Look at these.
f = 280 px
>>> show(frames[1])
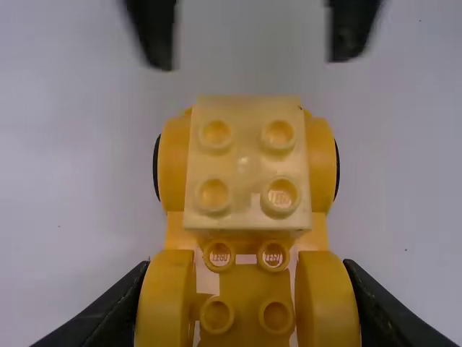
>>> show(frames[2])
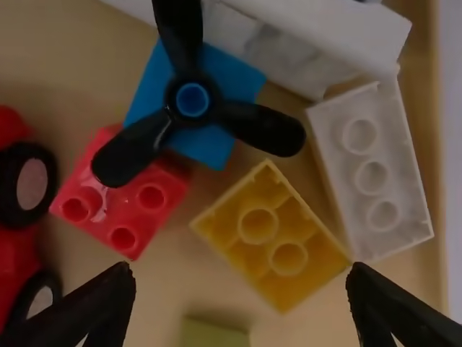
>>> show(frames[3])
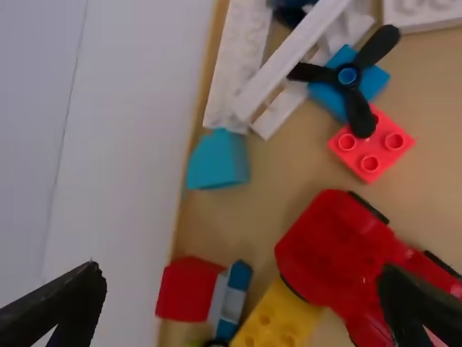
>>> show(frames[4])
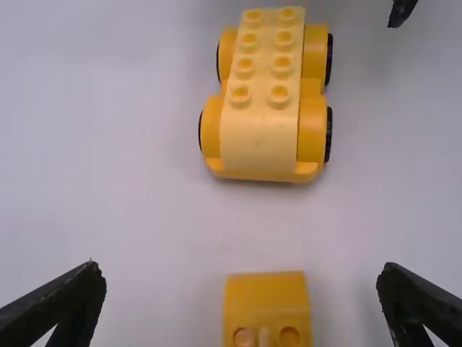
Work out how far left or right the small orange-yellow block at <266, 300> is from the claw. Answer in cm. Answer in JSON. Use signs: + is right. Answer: {"right_cm": 1.0}
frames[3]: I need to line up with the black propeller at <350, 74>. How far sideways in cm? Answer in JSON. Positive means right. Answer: {"right_cm": 6.2}
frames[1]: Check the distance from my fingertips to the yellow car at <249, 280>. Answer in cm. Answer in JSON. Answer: {"result_cm": 1.4}
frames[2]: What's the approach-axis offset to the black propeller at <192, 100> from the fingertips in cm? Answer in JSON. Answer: {"result_cm": 1.1}
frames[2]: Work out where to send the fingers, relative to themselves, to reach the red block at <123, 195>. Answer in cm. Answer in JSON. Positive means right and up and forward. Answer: {"right_cm": -3.6, "up_cm": 2.8, "forward_cm": 0.7}
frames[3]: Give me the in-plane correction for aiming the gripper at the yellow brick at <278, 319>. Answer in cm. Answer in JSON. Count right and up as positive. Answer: {"right_cm": 2.3, "up_cm": -7.4}
